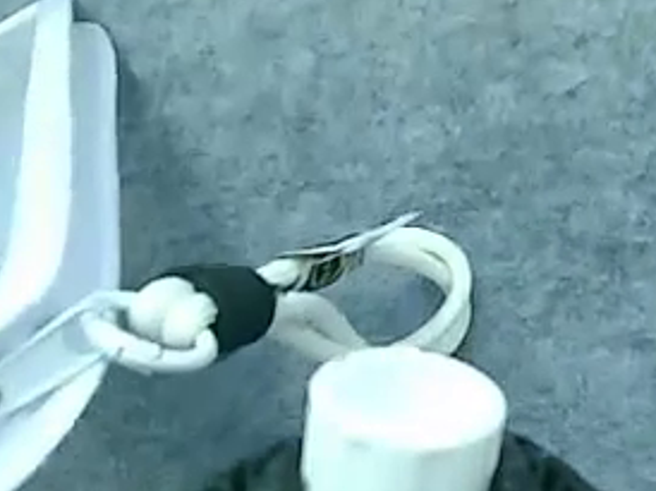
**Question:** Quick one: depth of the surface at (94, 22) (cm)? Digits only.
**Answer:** 33.6

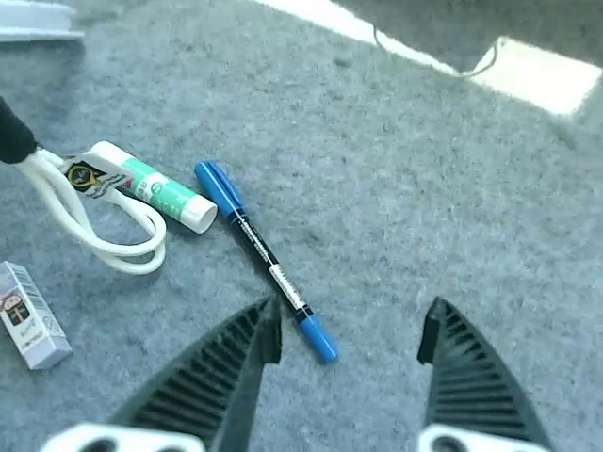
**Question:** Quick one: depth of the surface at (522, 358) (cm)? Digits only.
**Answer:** 22.7

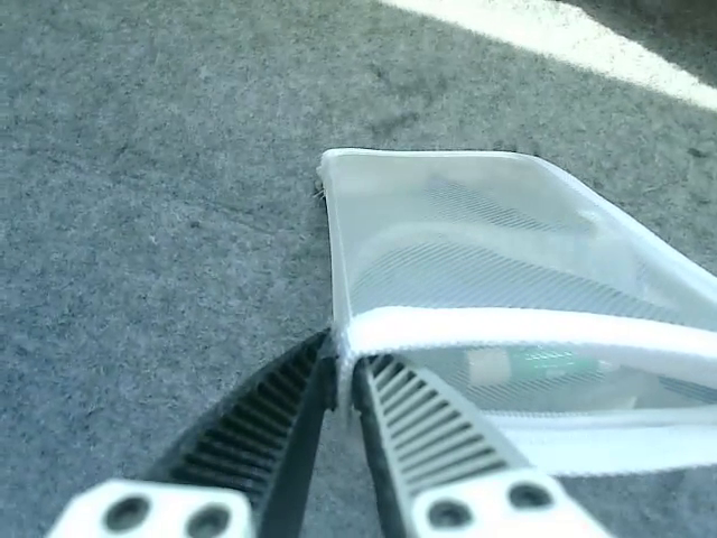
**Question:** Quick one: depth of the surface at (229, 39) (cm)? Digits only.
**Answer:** 33.9

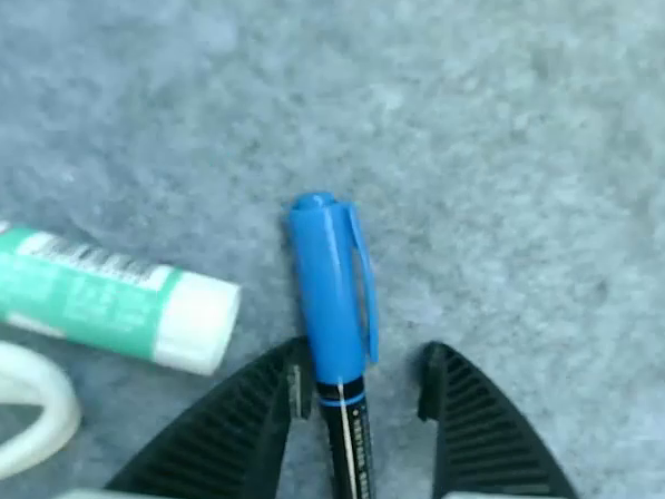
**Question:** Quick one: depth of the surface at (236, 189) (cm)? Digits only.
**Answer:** 11.4

